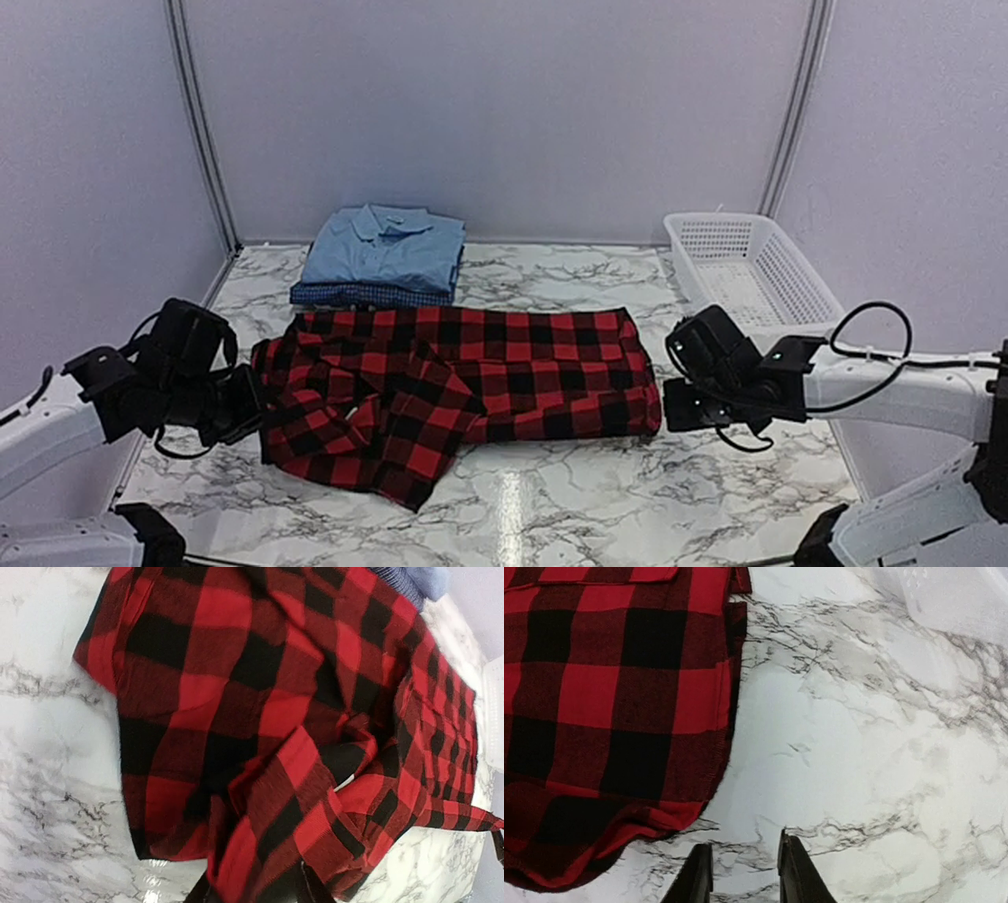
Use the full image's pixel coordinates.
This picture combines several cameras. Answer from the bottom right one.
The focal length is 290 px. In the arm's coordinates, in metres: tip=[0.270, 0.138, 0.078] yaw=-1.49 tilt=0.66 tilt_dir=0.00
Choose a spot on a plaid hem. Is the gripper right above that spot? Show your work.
Plaid hem: pixel (598, 694)
Going straight down, the gripper lands at: (729, 821)
Offset right in the picture ≈ -0.080 m
Offset up in the picture ≈ 0.075 m
Picture right, in the arm's axes = (cos(yaw), sin(yaw)) = (cos(-1.49), sin(-1.49)) = (0.081, -0.997)
Picture up, in the arm's axes = (-sin(yaw), cos(yaw)) = (0.997, 0.081)
Move = offset right * picture right + offset up * picture up = -0.080 * (0.081, -0.997) + 0.075 * (0.997, 0.081) = (0.068, 0.086) m
Goal = tip + move = (0.270, 0.138) + (0.068, 0.086) = (0.338, 0.224) m
Length of the move = sqrt(0.068^2 + 0.086^2) = 0.110 m
Lined up (within 0.02 m)? 0.110 >= 0.02, so no
